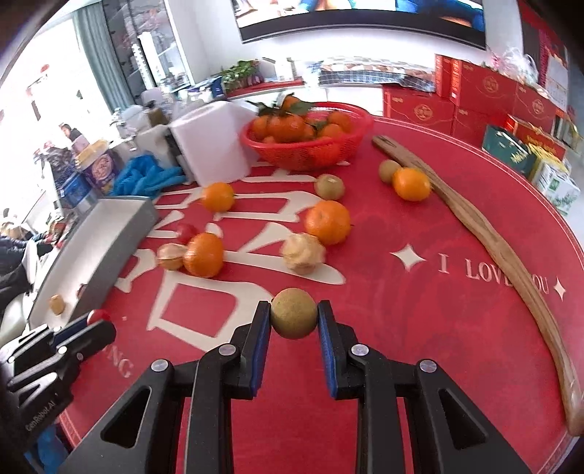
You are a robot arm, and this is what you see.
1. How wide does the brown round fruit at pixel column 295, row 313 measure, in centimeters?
About 2 cm, judging by the image.
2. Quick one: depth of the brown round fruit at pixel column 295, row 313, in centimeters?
It's about 11 cm away.
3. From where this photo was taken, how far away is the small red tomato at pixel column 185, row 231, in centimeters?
Close to 21 cm.
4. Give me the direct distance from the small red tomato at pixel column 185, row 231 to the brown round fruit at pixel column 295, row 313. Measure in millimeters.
Roughly 154 mm in a straight line.
